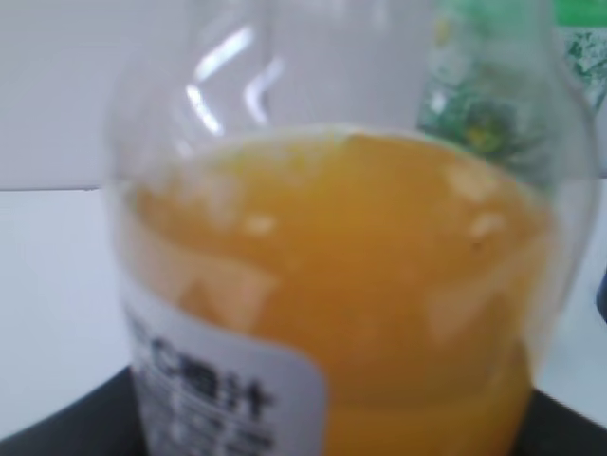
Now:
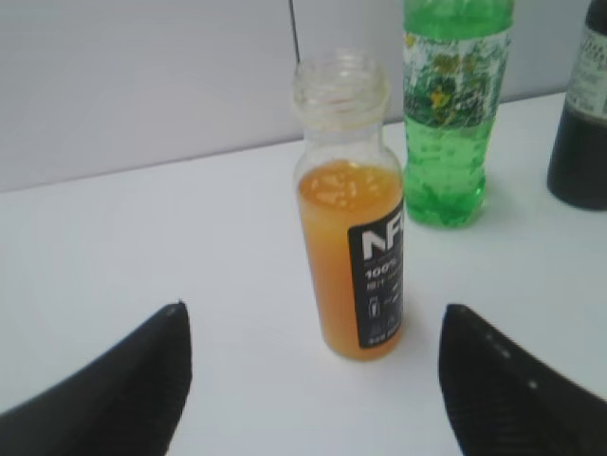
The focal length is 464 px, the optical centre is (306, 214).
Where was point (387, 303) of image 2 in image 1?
out of view
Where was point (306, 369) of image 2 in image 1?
out of view
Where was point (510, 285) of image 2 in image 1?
out of view
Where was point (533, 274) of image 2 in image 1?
out of view
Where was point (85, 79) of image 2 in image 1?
out of view
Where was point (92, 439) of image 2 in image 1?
on the gripper
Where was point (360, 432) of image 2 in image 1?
out of view
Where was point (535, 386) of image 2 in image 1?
on the gripper
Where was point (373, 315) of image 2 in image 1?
out of view
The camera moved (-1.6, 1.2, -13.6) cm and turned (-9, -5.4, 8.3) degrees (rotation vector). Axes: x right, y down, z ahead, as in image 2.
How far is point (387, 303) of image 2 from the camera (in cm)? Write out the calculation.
In image 1: out of view, so can't triangulate
Depth by eye: about 25.8 cm
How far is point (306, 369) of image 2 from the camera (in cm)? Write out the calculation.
In image 1: out of view, so can't triangulate
Depth by eye: about 28.4 cm
